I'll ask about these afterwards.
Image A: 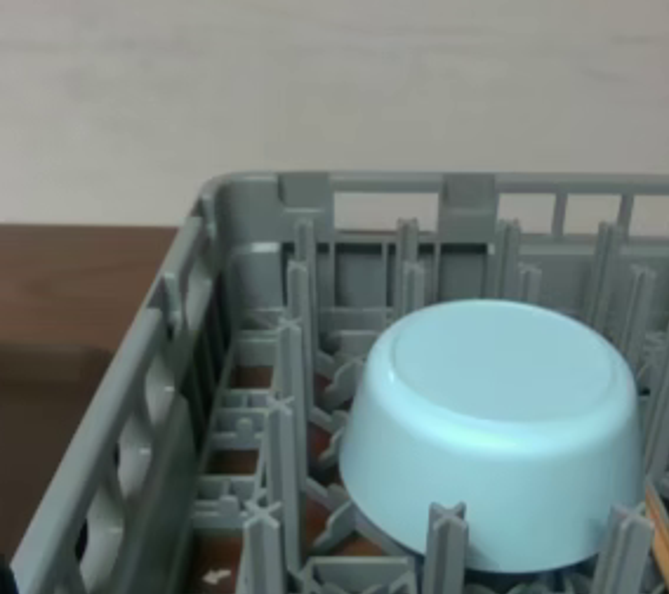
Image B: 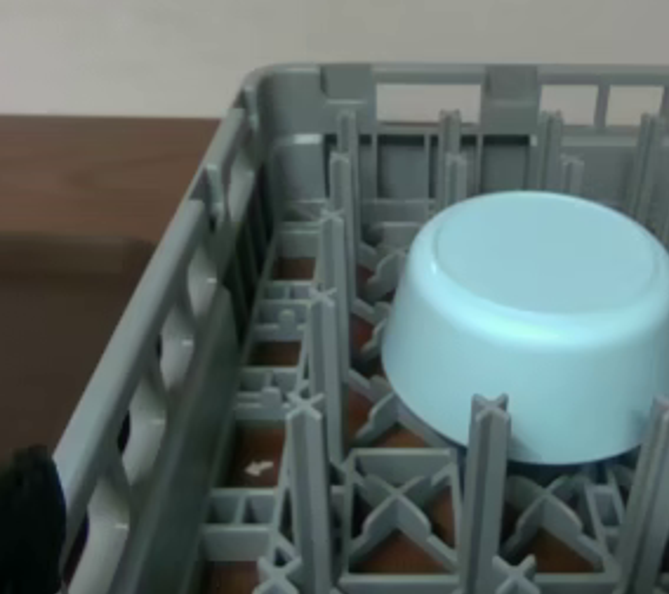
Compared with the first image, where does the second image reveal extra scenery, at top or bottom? Bottom
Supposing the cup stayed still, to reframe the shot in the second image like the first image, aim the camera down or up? Up
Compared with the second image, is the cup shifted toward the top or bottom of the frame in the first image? Bottom
